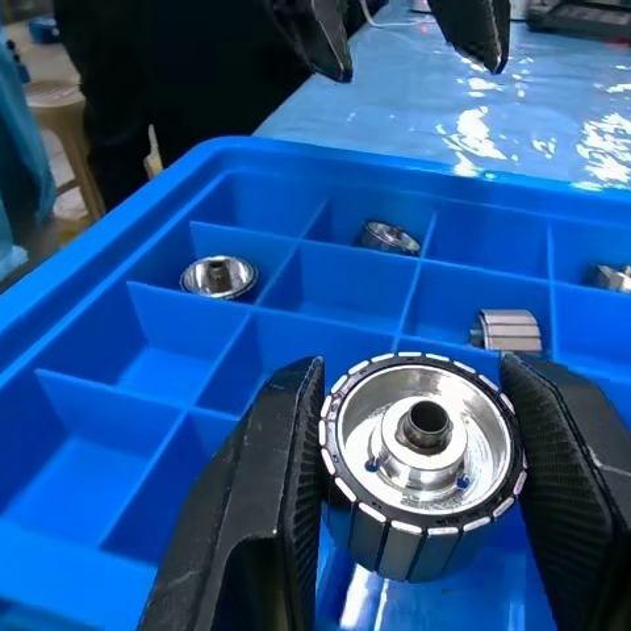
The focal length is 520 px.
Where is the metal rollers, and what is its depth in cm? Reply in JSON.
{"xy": [420, 463], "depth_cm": 7.7}
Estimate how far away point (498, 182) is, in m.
0.228
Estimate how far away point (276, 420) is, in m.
0.075
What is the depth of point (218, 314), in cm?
18.9
